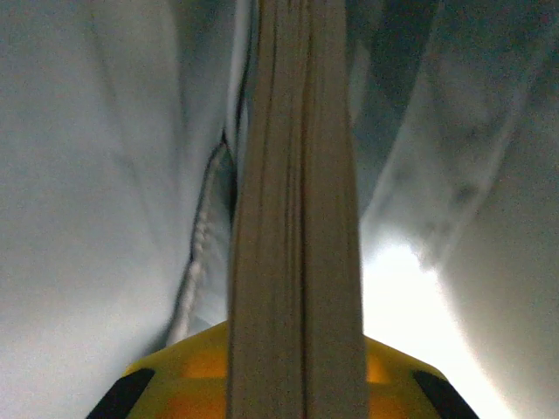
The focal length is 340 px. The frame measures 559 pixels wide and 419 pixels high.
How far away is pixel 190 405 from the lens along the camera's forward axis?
59 millimetres

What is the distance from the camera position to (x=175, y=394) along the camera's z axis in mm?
58

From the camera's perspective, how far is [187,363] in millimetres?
69

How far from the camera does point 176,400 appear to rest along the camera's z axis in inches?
2.31

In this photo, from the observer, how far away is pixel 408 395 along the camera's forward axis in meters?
0.057

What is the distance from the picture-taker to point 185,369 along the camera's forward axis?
0.222ft
